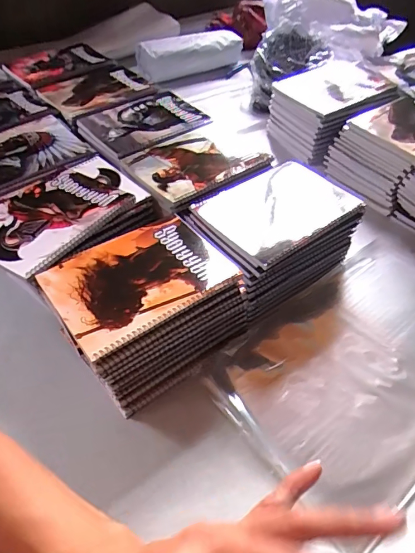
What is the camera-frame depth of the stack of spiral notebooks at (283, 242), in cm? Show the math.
Edges: (244, 280), (364, 203)
Real span across the line of sight ≈ 21.3 cm
Apparent span = √((364 − 244)² + (280 − 203)²) = 143 px
Focal length ≈ 430 px
Distance from the camera = focal length × real span ÷ apparent span = 430 × 21.3 ÷ 143 = 64.0 cm
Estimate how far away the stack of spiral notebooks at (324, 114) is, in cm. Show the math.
Edges: (289, 154), (380, 74)
Real span across the line of sight ≈ 25.5 cm
Apparent span = √((380 − 289)² + (154 − 74)²) = 121 px
Distance from the camera = focal length × real span ÷ apparent span = 430 × 25.5 ÷ 121 = 90.6 cm
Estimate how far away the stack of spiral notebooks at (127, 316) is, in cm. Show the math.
Edges: (83, 358), (224, 255)
Real span across the line of sight ≈ 22.3 cm
Apparent span = √((224 − 83)² + (358 − 255)²) = 175 px
Distance from the camera = focal length × real span ÷ apparent span = 430 × 22.3 ÷ 175 = 54.8 cm
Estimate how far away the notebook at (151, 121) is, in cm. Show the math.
Edges: (88, 142), (197, 108)
Real span across the line of sight ≈ 20.5 cm
Apparent span = √((197 − 88)² + (142 − 108)²) = 114 px
Distance from the camera = focal length × real span ÷ apparent span = 430 × 20.5 ÷ 114 = 77.3 cm
